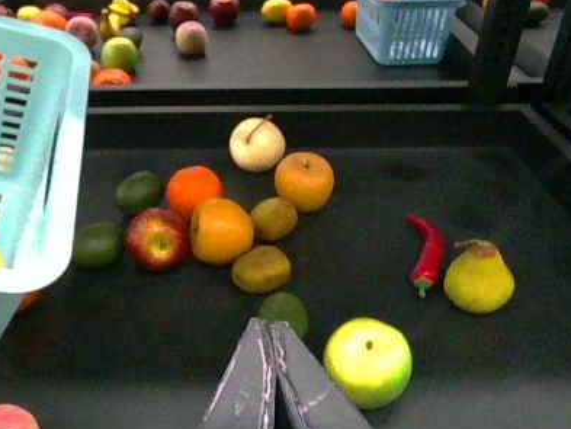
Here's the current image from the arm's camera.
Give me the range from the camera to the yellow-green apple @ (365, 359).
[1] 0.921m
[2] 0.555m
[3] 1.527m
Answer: 2
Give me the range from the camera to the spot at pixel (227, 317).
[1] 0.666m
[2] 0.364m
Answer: 1
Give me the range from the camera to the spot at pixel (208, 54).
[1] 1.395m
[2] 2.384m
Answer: 1
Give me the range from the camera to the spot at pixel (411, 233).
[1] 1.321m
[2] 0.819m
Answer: 2
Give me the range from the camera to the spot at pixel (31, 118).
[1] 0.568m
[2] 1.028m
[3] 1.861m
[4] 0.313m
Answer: 1
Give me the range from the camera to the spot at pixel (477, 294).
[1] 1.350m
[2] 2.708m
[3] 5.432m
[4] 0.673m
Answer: 4
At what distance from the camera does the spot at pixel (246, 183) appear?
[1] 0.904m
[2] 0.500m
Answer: 1
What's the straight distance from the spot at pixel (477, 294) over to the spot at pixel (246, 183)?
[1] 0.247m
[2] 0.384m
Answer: 2
